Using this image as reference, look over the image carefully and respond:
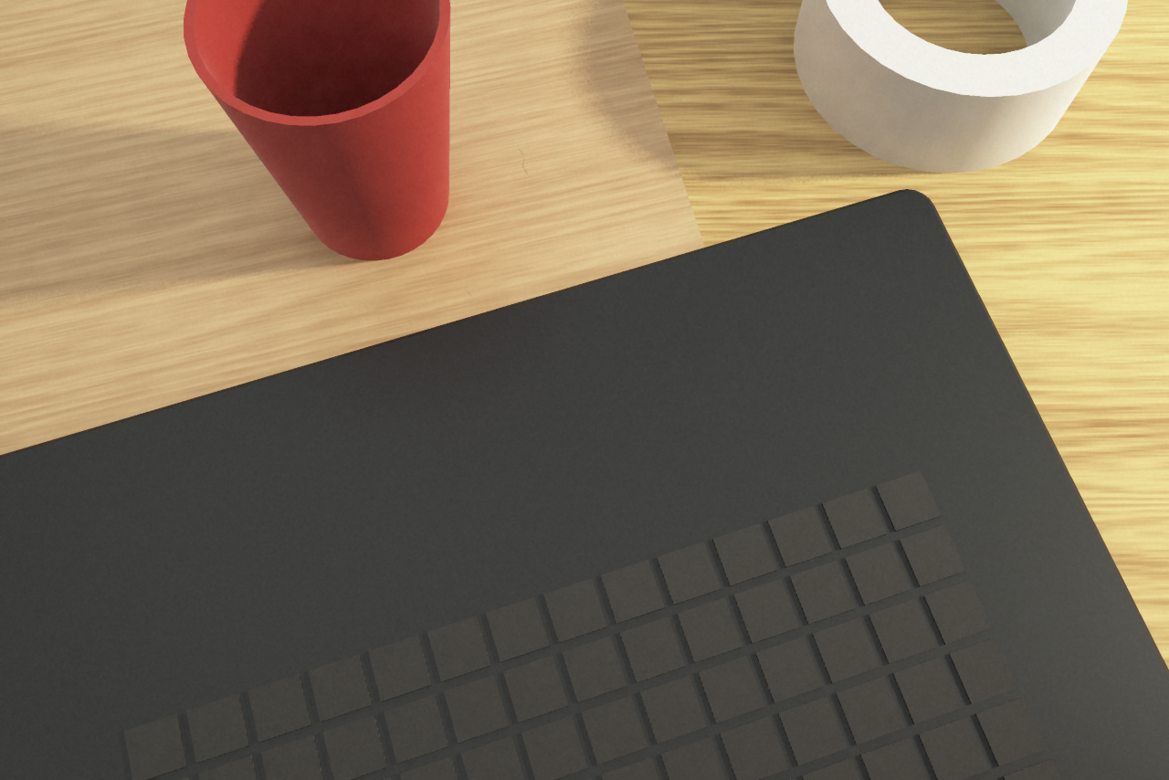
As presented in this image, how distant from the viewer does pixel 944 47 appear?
45.2 centimetres

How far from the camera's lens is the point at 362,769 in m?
0.340

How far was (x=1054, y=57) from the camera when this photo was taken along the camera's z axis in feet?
1.287

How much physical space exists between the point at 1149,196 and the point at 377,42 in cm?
28.9

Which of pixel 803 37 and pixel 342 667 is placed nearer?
pixel 342 667

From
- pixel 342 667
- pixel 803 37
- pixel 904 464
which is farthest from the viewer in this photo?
pixel 803 37

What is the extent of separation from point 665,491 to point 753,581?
0.132ft

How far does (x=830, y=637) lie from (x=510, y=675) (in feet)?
0.329

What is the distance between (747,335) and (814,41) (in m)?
0.118

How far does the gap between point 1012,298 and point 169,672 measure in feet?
1.029

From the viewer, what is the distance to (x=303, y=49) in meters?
0.385

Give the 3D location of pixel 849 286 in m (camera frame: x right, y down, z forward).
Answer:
(0.093, -0.036, 0.400)

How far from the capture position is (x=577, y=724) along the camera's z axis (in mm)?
346

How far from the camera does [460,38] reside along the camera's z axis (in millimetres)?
453

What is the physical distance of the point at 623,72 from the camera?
1.467 feet

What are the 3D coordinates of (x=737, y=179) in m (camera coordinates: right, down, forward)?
(0.058, -0.080, 0.430)

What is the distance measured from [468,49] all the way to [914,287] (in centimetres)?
19.6

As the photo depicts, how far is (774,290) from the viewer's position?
39.9cm

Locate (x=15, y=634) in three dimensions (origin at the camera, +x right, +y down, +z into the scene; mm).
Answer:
(-178, 76, 356)

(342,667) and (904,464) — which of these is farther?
(904,464)

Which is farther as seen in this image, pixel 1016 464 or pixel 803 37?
pixel 803 37

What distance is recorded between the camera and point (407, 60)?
389 millimetres

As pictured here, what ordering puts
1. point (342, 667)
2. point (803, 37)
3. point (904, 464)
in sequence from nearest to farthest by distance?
point (342, 667) < point (904, 464) < point (803, 37)
